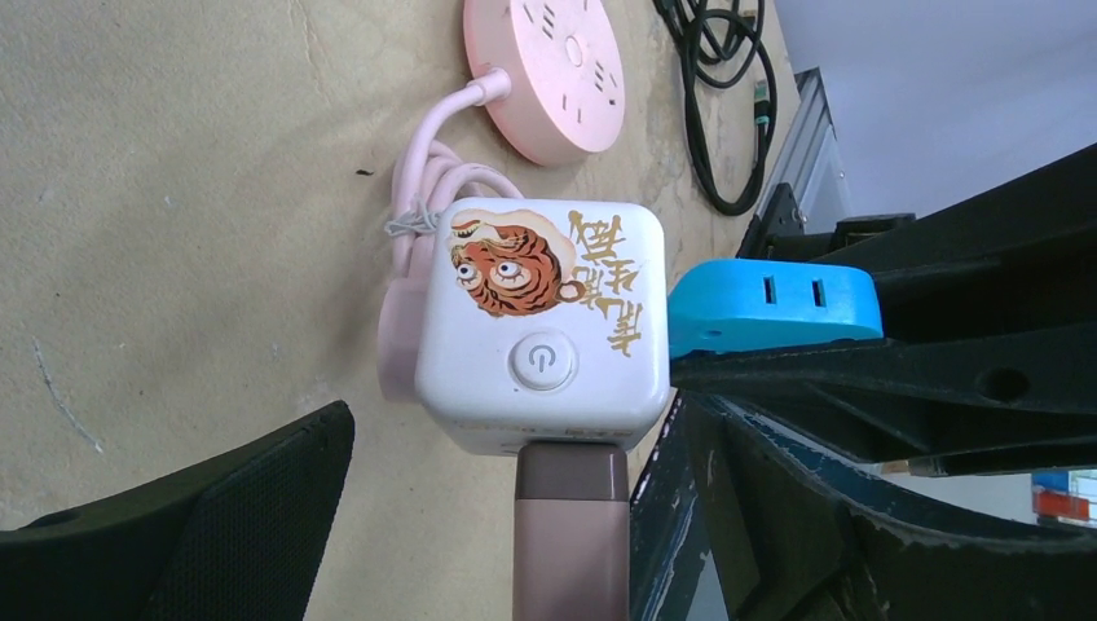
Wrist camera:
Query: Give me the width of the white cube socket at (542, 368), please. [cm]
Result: The estimated width of the white cube socket at (542, 368) is 5.4 centimetres.
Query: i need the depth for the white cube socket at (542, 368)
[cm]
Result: The distance between the camera and the white cube socket at (542, 368) comes out to 11.9 centimetres.
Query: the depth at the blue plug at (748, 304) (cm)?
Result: The blue plug at (748, 304) appears at a camera distance of 13.5 centimetres.
